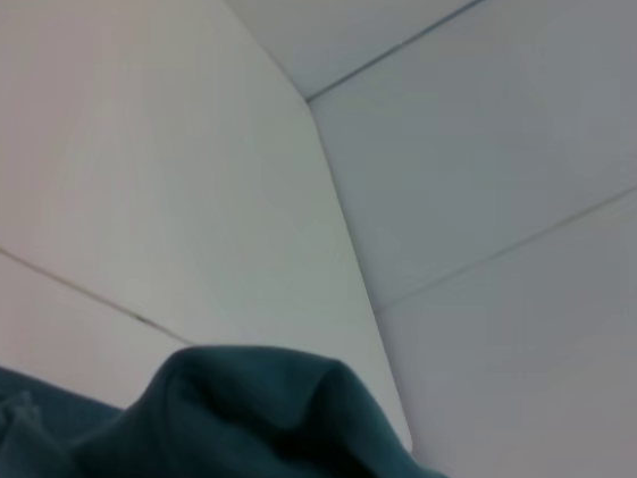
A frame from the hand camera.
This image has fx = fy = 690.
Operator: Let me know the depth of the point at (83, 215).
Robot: 40.6 centimetres
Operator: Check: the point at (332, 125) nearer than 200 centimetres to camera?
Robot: yes
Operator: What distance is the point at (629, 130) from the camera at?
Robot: 84.1 centimetres
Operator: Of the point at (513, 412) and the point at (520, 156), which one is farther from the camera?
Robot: the point at (520, 156)
